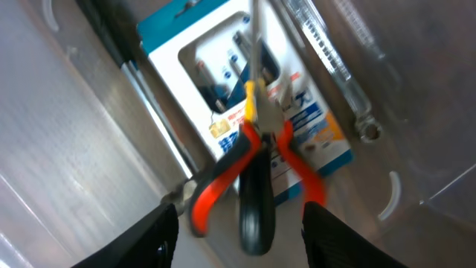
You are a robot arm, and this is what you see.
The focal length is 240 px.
1. How far forward, along the gripper's axis, is the handle near <235, 160> from the tips of the jaws (cm)? Format: JSON
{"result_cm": 3.3}
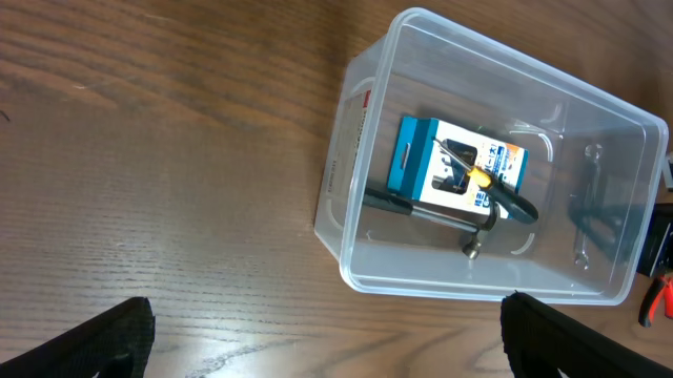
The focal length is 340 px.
2. How far forward, along the gripper's axis, is the container near <435, 71> from the tips of the jaws (cm)? Format: JSON
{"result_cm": 26.0}
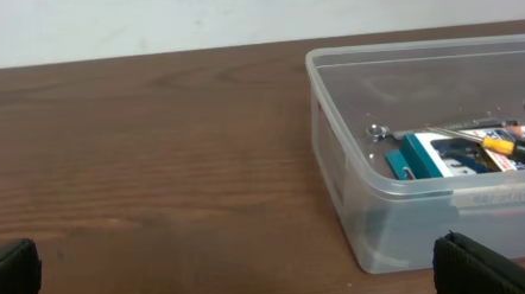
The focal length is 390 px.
3. How far forward, along the gripper's axis, is the black-and-yellow screwdriver near <520, 152> from the tips of the jaws (cm)? Format: JSON
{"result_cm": 20.5}
